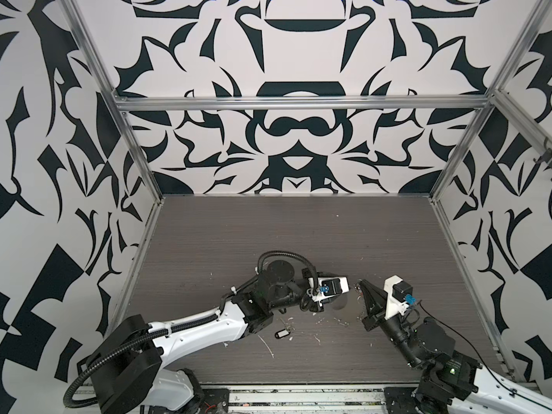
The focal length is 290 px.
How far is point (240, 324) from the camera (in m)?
0.554
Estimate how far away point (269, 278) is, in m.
0.573
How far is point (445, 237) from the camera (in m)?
1.157
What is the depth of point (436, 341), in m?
0.529
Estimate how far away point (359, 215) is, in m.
1.199
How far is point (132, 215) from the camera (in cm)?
110.4
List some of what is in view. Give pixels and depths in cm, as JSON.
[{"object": "black key tag", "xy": [279, 334], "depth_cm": 87.0}]
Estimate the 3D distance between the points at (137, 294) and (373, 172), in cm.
98.8
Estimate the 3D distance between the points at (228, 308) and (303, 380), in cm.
37.6
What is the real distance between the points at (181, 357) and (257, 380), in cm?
37.2
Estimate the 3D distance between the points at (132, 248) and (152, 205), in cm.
23.9
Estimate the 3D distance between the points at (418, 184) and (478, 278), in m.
0.438
